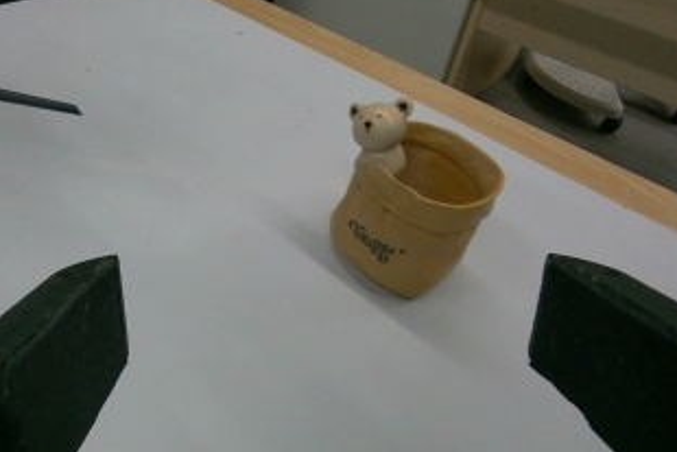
<question>I'm about to grab the tan bear-topped pouch. How wide is it?
Options: 0.04 m | 0.02 m | 0.07 m | 0.14 m</question>
<answer>0.07 m</answer>
